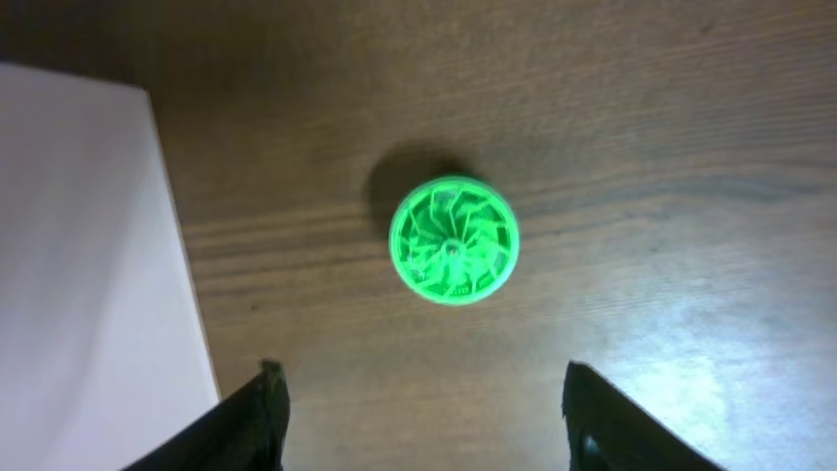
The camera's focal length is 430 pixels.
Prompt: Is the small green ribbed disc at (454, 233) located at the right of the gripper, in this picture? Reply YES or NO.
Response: YES

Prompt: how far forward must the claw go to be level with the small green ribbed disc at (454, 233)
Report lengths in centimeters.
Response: 8.0 cm

